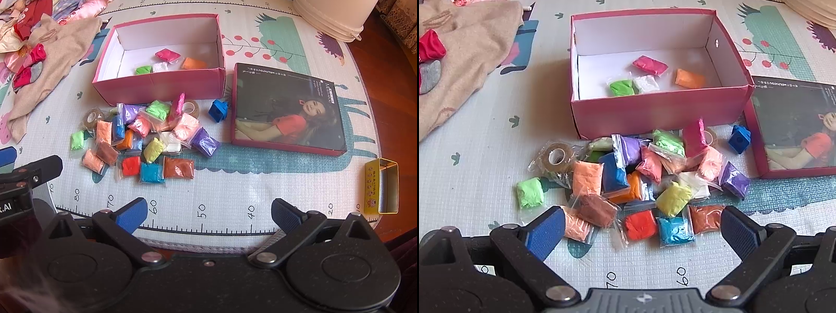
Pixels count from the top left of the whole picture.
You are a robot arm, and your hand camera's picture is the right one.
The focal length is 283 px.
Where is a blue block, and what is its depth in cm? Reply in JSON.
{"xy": [739, 138], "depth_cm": 45.3}
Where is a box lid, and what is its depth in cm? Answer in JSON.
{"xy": [811, 125], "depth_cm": 47.4}
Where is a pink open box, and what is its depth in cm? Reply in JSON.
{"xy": [657, 114], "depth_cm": 43.0}
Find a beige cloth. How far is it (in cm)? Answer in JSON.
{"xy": [446, 69], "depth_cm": 43.5}
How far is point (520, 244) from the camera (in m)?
0.082
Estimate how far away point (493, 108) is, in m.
0.489
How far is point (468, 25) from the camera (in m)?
0.522
